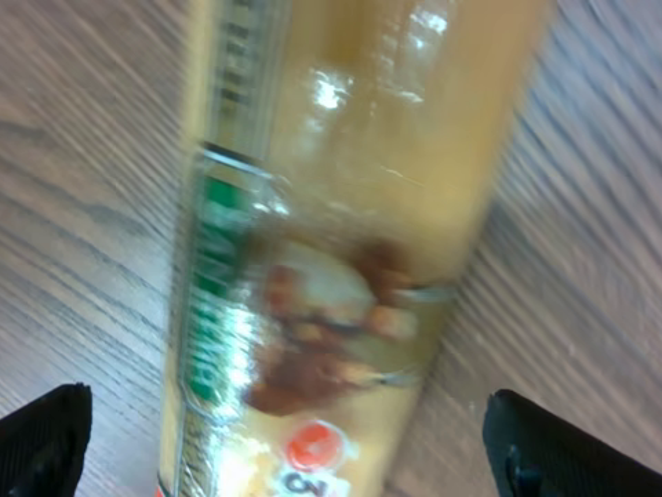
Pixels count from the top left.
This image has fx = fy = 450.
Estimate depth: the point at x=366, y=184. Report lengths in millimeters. approx. 107 mm
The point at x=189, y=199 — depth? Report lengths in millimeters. approx. 148 mm
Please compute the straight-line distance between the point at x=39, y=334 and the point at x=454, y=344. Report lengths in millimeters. approx. 170 mm
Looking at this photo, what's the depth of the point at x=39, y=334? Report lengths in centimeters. approx. 18.2 cm
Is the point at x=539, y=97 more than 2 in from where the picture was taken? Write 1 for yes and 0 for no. 1
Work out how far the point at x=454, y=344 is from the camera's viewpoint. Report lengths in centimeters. approx. 15.6 cm
